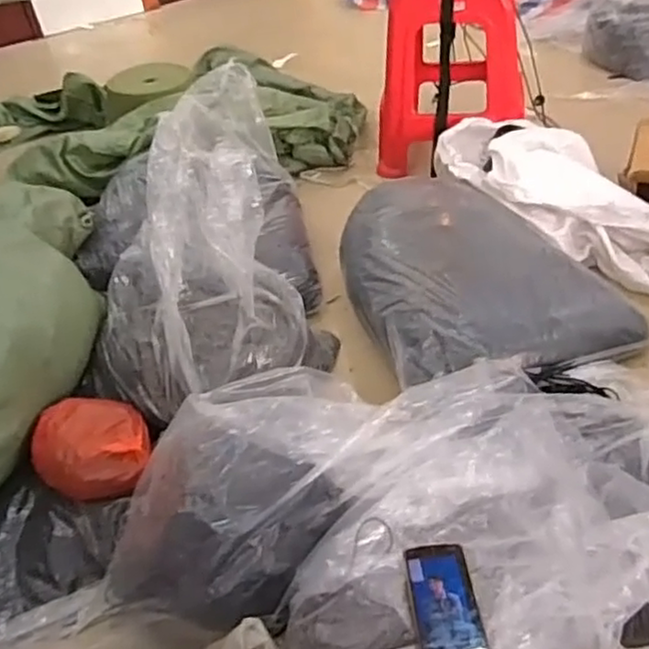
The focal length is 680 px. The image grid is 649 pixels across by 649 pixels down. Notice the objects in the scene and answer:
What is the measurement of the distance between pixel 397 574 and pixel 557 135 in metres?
1.10

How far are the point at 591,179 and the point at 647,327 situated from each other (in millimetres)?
355

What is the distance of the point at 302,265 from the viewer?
146.9cm

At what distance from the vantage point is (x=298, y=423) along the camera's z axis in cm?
102.1

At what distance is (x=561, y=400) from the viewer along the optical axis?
3.506ft

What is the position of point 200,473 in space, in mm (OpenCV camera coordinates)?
(-175, 210, 978)

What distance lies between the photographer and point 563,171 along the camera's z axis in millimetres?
1419

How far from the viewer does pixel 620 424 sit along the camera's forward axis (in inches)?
39.63

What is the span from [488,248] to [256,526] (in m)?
0.67

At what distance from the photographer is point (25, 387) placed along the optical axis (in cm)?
111.3

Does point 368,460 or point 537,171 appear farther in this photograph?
point 537,171

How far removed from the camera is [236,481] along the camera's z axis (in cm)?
91.9

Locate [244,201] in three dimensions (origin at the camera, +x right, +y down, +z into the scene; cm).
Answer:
(-14.5, -22.6, 123.0)

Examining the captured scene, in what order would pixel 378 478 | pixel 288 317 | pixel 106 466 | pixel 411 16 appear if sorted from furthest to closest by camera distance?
pixel 411 16
pixel 288 317
pixel 106 466
pixel 378 478

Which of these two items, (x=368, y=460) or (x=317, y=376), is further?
(x=317, y=376)

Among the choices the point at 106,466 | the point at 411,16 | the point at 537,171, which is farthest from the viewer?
the point at 411,16

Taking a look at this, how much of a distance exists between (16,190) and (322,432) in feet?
2.48

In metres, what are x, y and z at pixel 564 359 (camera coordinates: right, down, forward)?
(0.415, 0.060, 1.157)

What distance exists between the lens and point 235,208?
1218 mm

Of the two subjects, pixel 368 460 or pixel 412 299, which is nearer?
pixel 368 460

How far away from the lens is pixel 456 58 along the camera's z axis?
2.06 metres

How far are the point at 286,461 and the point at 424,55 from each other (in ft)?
4.78

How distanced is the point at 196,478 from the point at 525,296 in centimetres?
63.4
